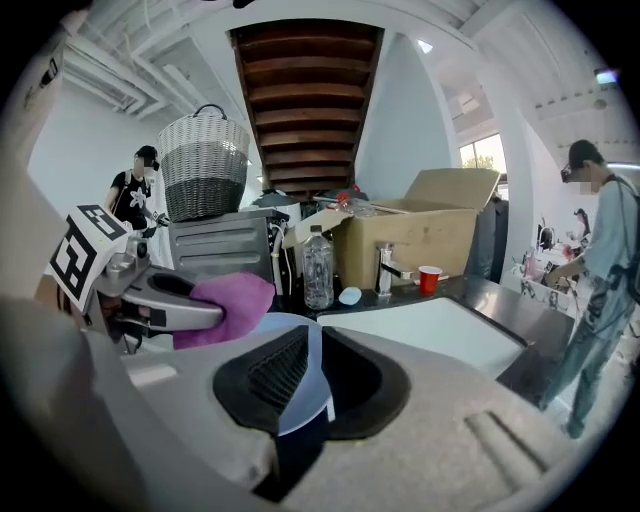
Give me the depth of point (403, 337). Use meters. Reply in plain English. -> From the viewpoint of this photo, point (403, 337) is 0.285 m away.
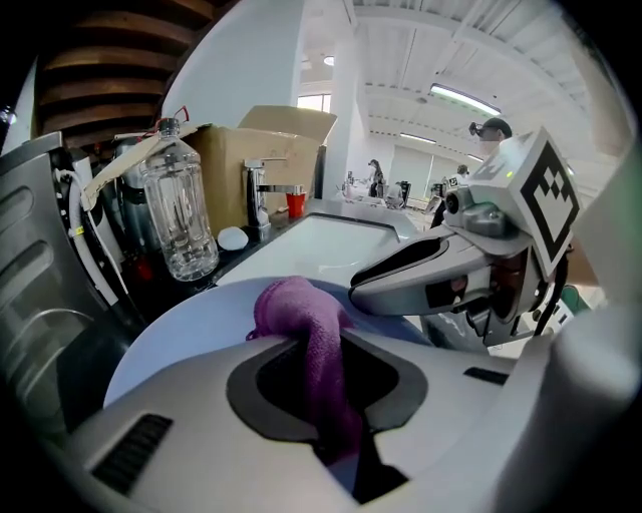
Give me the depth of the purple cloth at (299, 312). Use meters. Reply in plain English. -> From the viewpoint of this photo, the purple cloth at (299, 312) is 0.095 m away.
